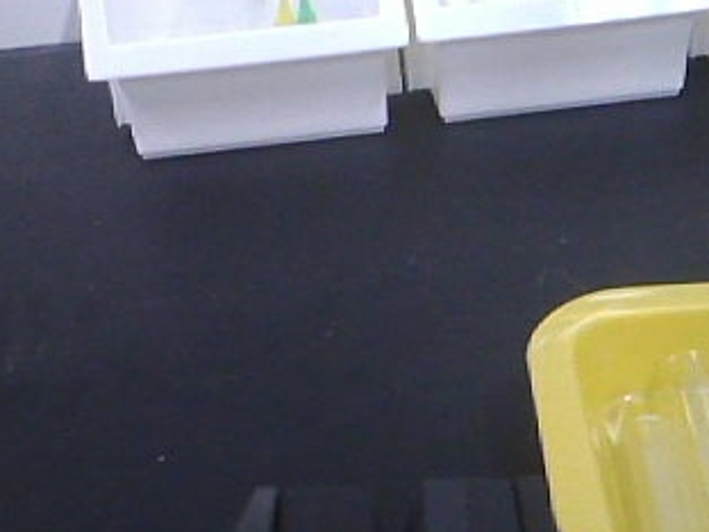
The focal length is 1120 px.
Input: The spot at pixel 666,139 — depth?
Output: 21.7 inches
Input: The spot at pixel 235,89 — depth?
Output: 22.0 inches
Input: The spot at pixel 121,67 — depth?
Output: 21.0 inches
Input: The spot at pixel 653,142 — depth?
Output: 21.6 inches
